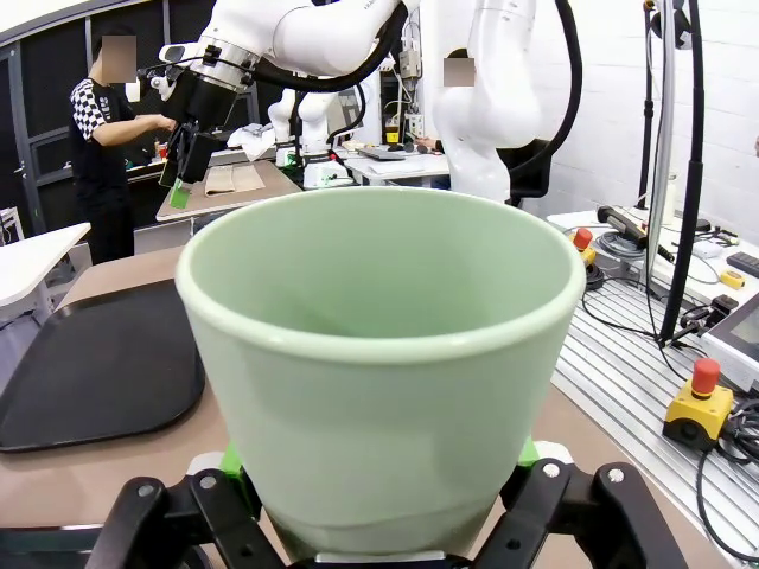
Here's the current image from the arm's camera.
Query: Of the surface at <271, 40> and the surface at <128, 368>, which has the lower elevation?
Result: The surface at <128, 368>
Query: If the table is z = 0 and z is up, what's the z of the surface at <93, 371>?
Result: Roughly 0.0 inches
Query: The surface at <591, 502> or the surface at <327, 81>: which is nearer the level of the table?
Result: The surface at <591, 502>
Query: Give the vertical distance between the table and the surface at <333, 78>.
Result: Roughly 11.2 inches
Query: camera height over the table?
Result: Roughly 9.6 inches
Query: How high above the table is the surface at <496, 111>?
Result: Roughly 9.3 inches
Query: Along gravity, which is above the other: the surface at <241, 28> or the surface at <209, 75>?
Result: The surface at <241, 28>
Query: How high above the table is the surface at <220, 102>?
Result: Roughly 10.6 inches
